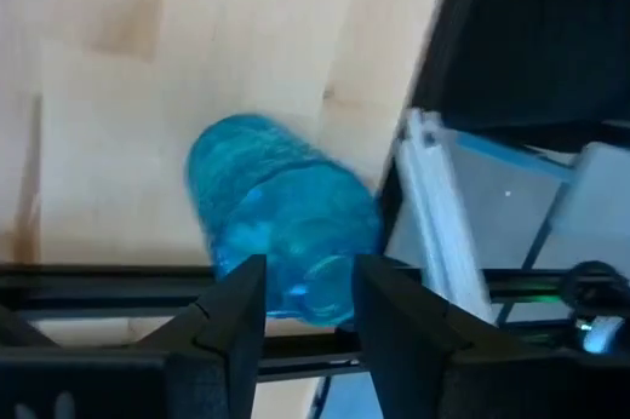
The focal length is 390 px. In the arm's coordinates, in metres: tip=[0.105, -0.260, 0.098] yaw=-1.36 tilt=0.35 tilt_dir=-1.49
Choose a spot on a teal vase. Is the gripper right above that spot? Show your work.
Teal vase: at (282, 219)
Going straight down, the gripper lands at: (304, 260)
Gap right in the image ≈ -0.001 m
Gap up in the image ≈ 0.007 m
Image right, in the arm's axes = (cos(yaw), sin(yaw)) = (cos(-1.36), sin(-1.36)) = (0.209, -0.978)
Image up, in the arm's axes = (-sin(yaw), cos(yaw)) = (0.978, 0.209)
Move = gap right · image right + gap up · image up = -0.001 · (0.209, -0.978) + 0.007 · (0.978, 0.209) = (0.007, 0.002) m
Target = tip + move = (0.105, -0.260) + (0.007, 0.002) = (0.112, -0.258) m
Distance to move = √(0.007² + 0.002²) = 0.007 m
Lined up (within 0.02 m)? 0.007 < 0.02, so yes
